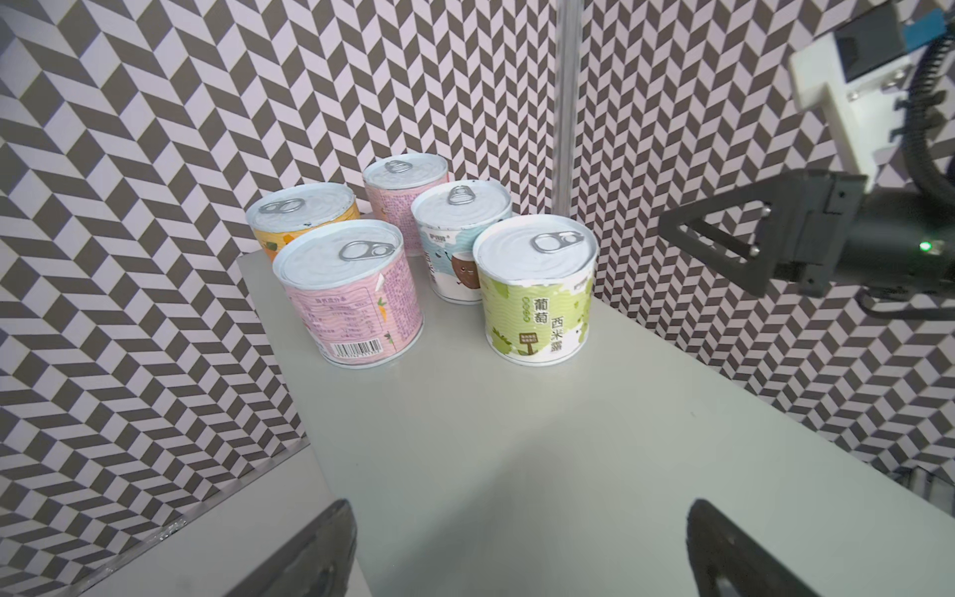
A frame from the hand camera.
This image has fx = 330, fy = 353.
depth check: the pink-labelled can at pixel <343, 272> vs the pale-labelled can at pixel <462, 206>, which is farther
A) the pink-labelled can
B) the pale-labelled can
B

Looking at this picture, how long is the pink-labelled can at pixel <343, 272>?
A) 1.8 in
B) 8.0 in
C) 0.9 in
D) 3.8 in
D

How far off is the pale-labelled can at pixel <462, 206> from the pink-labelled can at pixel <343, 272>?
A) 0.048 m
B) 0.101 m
B

